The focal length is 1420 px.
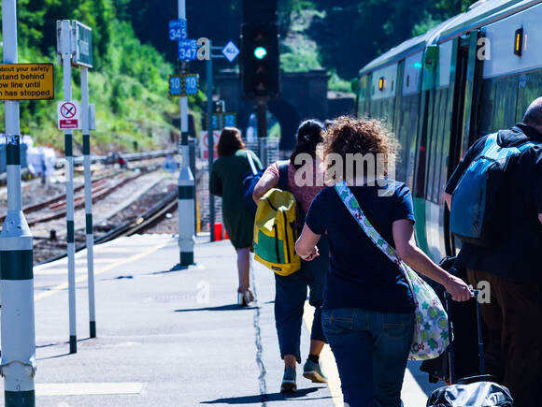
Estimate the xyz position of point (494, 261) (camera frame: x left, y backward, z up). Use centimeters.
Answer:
(-115, -725, -30)

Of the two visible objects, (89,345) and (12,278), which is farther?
(89,345)

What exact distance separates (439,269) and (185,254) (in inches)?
618

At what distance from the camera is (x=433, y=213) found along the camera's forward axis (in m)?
14.3

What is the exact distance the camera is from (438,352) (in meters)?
6.84

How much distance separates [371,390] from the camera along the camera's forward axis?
22.3 ft

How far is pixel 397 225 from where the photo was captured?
6626 millimetres

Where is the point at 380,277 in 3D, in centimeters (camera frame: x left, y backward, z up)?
(-52, -668, -35)

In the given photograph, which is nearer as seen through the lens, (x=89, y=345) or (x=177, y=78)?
(x=89, y=345)

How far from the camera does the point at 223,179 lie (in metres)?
14.4

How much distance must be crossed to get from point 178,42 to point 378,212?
59.5ft

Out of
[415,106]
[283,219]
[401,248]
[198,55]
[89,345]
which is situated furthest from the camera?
[198,55]

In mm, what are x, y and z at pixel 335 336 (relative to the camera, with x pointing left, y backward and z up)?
(-308, -6730, -629)

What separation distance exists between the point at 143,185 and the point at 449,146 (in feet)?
136

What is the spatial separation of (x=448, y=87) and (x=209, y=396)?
192 inches

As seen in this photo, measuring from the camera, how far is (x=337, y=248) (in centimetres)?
672

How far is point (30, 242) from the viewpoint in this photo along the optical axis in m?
9.89

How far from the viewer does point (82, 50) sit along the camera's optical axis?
1250 cm

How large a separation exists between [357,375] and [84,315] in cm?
939

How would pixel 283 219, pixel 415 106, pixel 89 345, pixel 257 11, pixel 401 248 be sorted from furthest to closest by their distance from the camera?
pixel 257 11 > pixel 415 106 > pixel 89 345 > pixel 283 219 > pixel 401 248

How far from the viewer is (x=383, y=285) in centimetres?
669

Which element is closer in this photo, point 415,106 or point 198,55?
point 415,106

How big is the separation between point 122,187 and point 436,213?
3968 centimetres
